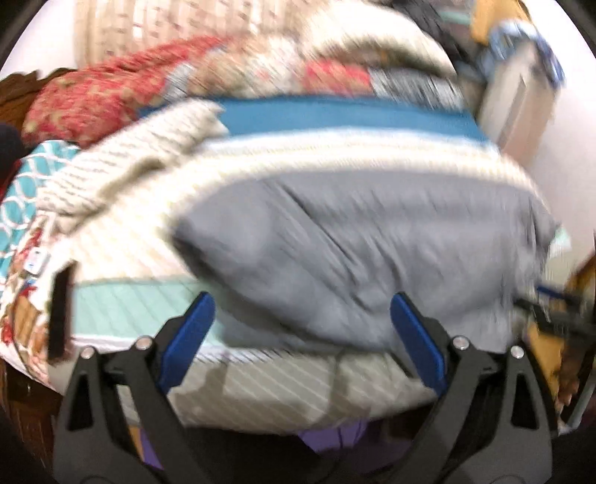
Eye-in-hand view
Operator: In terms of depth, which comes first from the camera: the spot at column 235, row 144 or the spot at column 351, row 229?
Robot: the spot at column 351, row 229
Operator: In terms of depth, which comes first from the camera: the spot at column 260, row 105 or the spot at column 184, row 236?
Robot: the spot at column 184, row 236
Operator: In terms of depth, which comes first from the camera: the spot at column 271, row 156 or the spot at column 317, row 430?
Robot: the spot at column 317, row 430
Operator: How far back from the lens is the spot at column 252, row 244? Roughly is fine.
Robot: roughly 13 cm
